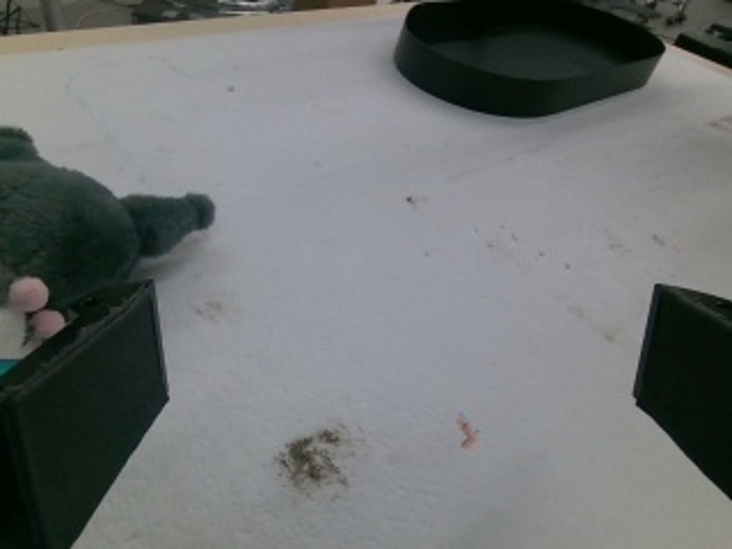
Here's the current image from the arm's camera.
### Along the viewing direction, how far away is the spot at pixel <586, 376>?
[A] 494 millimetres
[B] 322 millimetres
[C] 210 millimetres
[C]

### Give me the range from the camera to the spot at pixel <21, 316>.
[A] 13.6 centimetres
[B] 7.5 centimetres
[A]

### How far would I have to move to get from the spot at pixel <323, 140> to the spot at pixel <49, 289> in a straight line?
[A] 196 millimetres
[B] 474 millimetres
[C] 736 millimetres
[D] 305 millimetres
[A]

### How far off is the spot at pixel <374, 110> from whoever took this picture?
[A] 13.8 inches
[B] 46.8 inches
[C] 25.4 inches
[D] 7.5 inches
[A]

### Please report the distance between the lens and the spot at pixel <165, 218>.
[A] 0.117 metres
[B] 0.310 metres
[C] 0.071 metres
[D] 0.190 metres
[D]

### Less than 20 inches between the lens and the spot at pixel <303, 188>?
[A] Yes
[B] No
[A]

